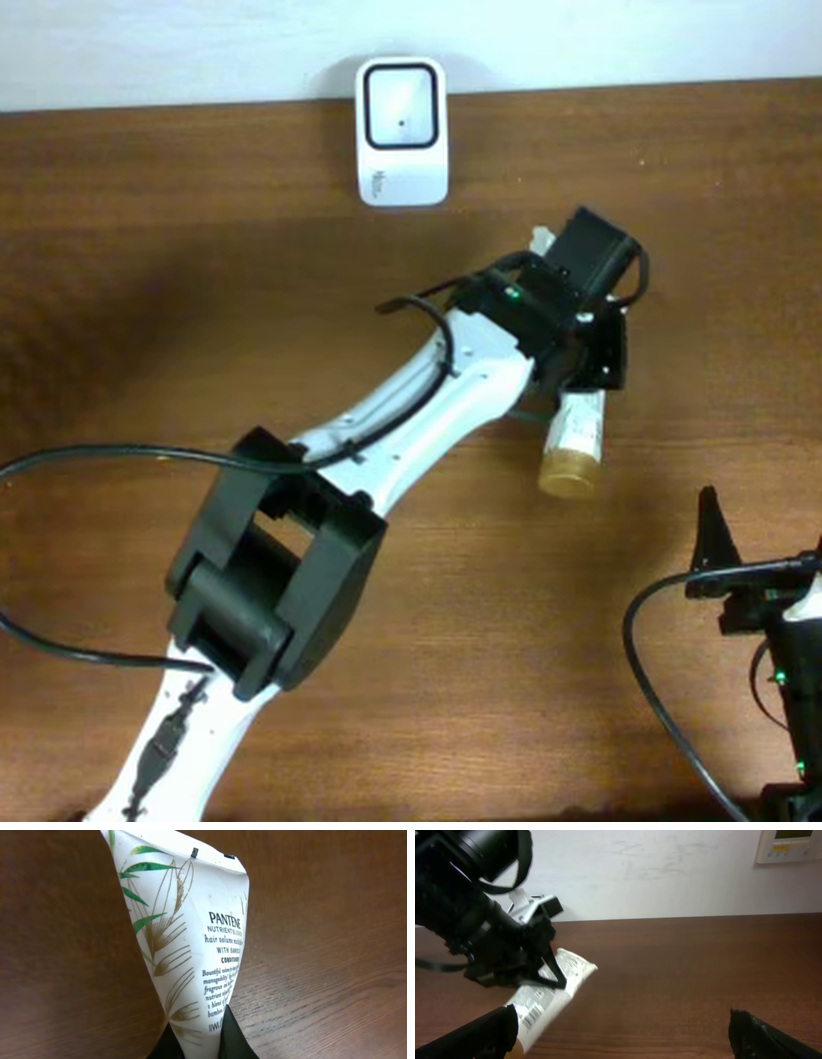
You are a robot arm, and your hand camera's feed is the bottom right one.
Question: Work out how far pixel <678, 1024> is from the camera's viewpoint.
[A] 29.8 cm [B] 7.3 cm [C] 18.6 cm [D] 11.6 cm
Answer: [A] 29.8 cm

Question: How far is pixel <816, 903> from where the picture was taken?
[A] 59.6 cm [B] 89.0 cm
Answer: [A] 59.6 cm

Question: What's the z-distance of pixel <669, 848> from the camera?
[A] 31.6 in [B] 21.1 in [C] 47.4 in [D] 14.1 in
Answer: [B] 21.1 in

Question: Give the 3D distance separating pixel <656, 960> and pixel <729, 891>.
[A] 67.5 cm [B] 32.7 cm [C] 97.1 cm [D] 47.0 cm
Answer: [B] 32.7 cm

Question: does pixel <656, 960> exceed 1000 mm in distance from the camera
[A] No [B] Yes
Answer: [A] No

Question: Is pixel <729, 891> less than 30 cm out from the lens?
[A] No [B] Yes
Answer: [A] No

